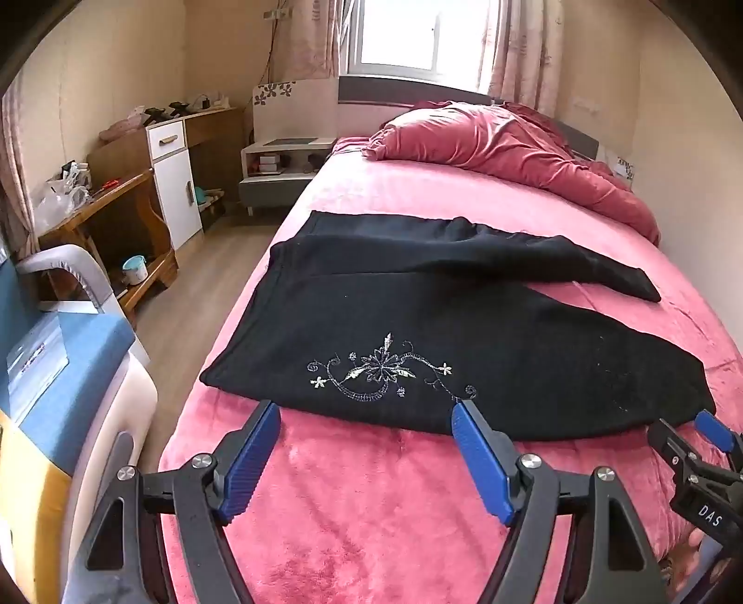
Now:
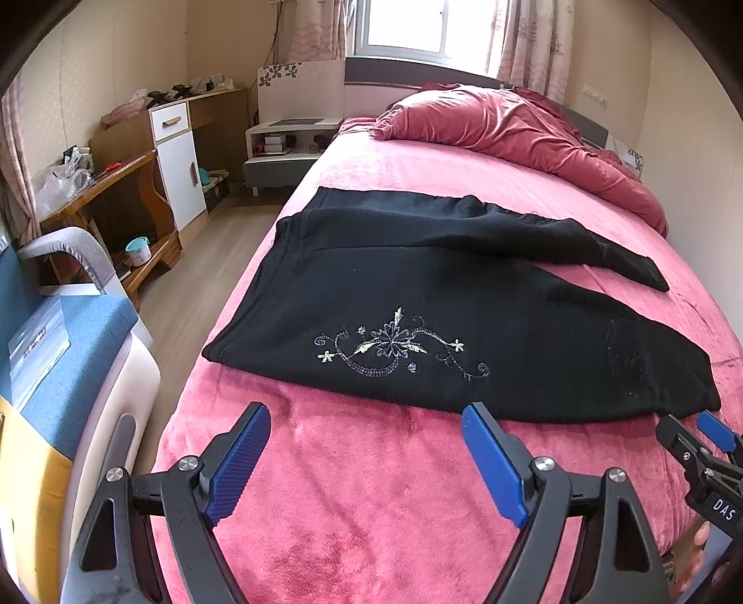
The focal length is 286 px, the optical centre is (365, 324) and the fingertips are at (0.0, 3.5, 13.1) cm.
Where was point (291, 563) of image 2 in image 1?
[287, 577]
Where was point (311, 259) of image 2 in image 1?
[305, 285]
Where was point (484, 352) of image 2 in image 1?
[472, 374]
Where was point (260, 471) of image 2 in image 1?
[259, 490]
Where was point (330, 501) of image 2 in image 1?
[324, 519]
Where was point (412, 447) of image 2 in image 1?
[402, 468]
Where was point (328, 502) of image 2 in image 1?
[322, 519]
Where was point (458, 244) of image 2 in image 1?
[447, 268]
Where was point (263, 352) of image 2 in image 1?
[258, 377]
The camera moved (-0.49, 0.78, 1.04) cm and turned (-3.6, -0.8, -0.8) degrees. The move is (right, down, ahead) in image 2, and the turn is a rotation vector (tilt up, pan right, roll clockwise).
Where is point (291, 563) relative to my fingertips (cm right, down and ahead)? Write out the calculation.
In image 1: (287, 577)
Lens distortion: too large to triangulate
Estimated depth ≈ 13.8 cm
Right of the camera ≈ -5.0 cm
Down from the camera ≈ 16.2 cm
Offset = (right, down, depth) − fingertips = (-5.0, 16.2, 13.8) − (0.0, 3.5, 13.1) = (-5.0, 12.7, 0.7) cm
Is that point where the fingertips would close? no
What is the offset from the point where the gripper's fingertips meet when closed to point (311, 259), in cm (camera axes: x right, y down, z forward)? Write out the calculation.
In image 1: (305, 285)
Lens distortion: small
Without the rotation = (305, 285) rotated by (3.6, 0.8, 0.8) degrees = (309, 266)
Disparity in y = 266 − 259 = 7 px, too small to triangulate
Estimated depth ≈ 33.4 cm
Right of the camera ≈ -6.5 cm
Down from the camera ≈ -7.9 cm
Offset = (right, down, depth) − fingertips = (-6.5, -7.9, 33.4) − (0.0, 3.5, 13.1) = (-6.5, -11.4, 20.3) cm
Is that point where the fingertips would close? no
